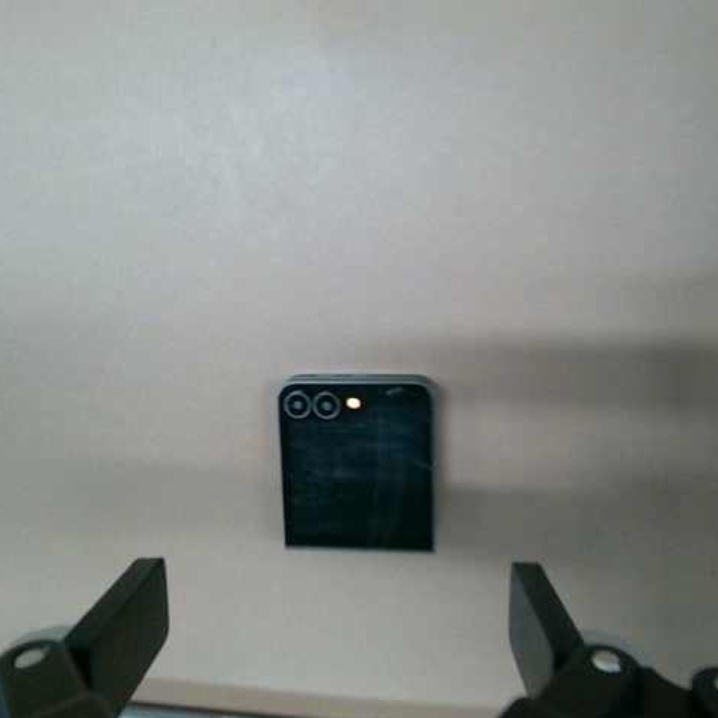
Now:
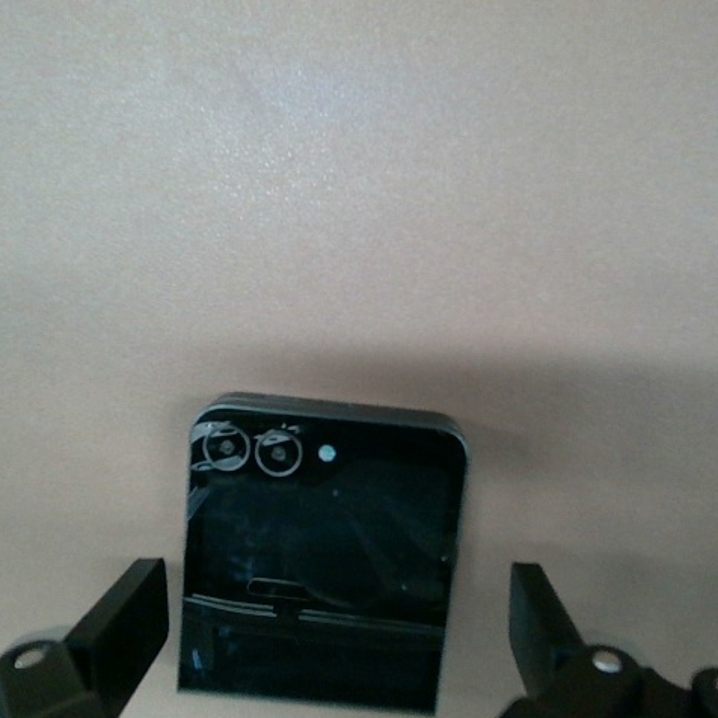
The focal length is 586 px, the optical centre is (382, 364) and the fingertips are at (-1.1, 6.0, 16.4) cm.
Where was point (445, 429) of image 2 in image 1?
[418, 383]
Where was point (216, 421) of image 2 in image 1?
[290, 391]
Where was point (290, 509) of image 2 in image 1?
[336, 437]
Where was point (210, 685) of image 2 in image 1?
[304, 542]
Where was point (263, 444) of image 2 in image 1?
[317, 401]
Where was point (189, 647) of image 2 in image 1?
[289, 517]
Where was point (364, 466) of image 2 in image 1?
[374, 409]
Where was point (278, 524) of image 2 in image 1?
[331, 447]
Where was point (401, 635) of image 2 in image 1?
[409, 507]
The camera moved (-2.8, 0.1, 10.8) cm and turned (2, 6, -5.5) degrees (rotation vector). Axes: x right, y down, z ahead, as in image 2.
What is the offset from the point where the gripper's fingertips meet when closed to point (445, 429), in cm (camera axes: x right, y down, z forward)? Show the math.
In image 1: (418, 383)
Lens distortion: small
Without the rotation = (418, 383) rotated by (-2, -6, 5.5) degrees = (354, 404)
Shift in x = 354 - 445 = -91 px
Pixels from centre = 354 - 382 = -28 px
Depth = (focal length · move right - pixels from centre · move ahead) / shift = (586 · (-2.8) - (-28) · 10.8) / (-91) = (-1640.8 - (-302.4)) / (-91) = -1338.4 / (-91) = 14.7 cm
Right of the camera = (x - centre x) · depth / focal length = (445 - 382) · 14.7 / 586 = 1.6 cm
Down from the camera = (y - centre y) · depth / focal length = (429 - 364) · 14.7 / 586 = 1.6 cm
From the fingertips = (right, down, depth) - fingertips = (1.6, 1.6, 14.7) - (-1.1, 6.0, 16.4) = (2.7, -4.4, -1.7) cm
If I closed now, would that point be between the fingertips? no
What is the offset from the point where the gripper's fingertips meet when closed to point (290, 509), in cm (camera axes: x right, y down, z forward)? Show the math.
In image 1: (336, 437)
Lens distortion: small
Without the rotation = (336, 437) rotated by (-2, -6, 5.5) degrees = (265, 451)
Shift in y = 451 - 509 = -58 px
Pixels from centre = 451 - 364 = 87 px
Depth = (focal length · move down - pixels from centre · move ahead) / shift = (586 · 0.1 - 87 · 10.8) / (-58) = (58.6 - 939.6) / (-58) = -881 / (-58) = 15.2 cm
Right of the camera = (x - centre x) · depth / focal length = (290 - 382) · 15.2 / 586 = -2.4 cm
Down from the camera = (y - centre y) · depth / focal length = (509 - 364) · 15.2 / 586 = 3.8 cm
From the fingertips = (right, down, depth) - fingertips = (-2.4, 3.8, 15.2) - (-1.1, 6.0, 16.4) = (-1.3, -2.2, -1.2) cm
If I closed now, would that point be between the fingertips? no
